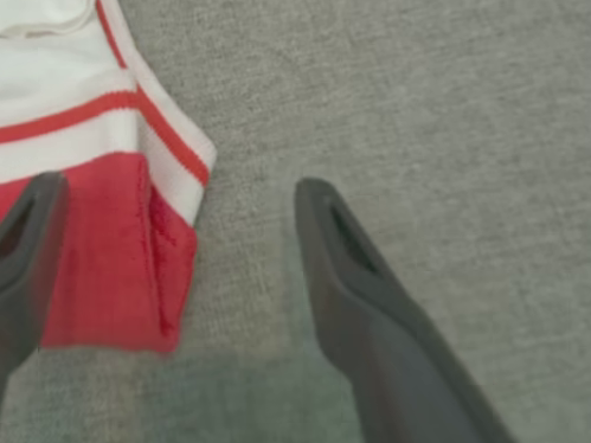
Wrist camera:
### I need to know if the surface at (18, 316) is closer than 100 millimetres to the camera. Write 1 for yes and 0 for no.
1

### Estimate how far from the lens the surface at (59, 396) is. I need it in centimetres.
Around 11.4 centimetres

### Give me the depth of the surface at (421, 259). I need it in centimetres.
Around 12.7 centimetres

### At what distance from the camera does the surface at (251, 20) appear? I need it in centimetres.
Around 14.0 centimetres

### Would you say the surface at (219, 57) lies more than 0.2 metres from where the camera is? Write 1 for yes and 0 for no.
0

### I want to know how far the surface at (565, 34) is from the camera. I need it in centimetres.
Around 14.4 centimetres

